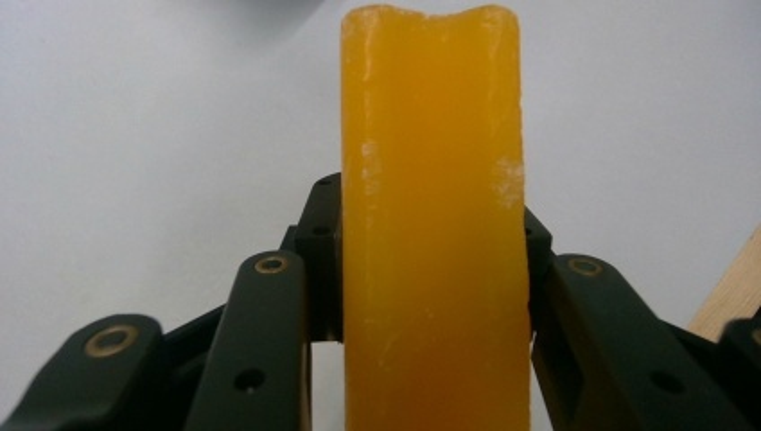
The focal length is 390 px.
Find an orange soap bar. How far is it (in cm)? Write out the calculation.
Pixel: (437, 266)
Edge pixels: (343, 219), (522, 217)
Apparent span = √((522 − 343)² + (219 − 217)²) = 179 px
True span ≈ 3.4 cm
Depth = focal length × true span / apparent span = 390 × 3.4 / 179 = 7.4 cm
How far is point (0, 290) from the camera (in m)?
0.187
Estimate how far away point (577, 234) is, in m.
0.187
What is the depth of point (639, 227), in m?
0.187
